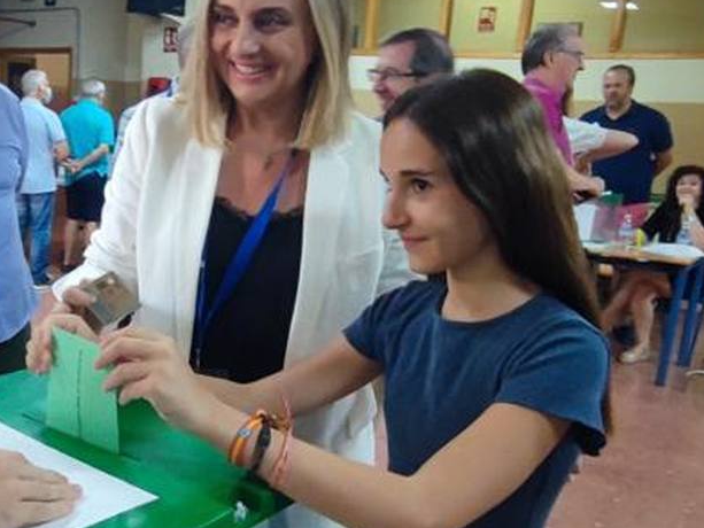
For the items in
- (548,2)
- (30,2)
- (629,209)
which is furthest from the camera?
(30,2)

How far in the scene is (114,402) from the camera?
85cm

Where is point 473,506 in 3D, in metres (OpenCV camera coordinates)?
(0.12, 0.25, 0.87)

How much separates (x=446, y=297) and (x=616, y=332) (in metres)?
5.22

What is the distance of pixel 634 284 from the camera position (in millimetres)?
5956

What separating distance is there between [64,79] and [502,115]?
9.80m

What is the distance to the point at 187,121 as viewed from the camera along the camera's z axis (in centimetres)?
141

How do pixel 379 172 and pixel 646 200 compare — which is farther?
pixel 646 200

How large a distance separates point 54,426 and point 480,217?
1.83 feet

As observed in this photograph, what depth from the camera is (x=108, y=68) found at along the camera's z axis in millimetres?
9788

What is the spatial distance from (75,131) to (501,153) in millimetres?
6947

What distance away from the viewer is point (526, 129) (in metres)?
1.04

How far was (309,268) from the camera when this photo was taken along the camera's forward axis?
4.33ft

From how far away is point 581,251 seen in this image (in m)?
1.09

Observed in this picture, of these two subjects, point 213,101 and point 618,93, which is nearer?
point 213,101

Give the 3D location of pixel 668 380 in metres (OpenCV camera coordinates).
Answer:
(1.84, 0.73, 5.45)

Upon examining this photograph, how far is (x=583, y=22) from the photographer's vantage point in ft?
26.7

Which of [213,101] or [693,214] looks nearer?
[213,101]

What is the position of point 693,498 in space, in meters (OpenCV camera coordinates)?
(1.33, 0.96, 3.64)

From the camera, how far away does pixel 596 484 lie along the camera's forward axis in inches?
143

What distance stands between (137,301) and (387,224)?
0.50 metres

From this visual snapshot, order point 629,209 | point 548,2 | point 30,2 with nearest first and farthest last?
point 629,209 < point 548,2 < point 30,2

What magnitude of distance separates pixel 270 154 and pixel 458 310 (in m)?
0.47
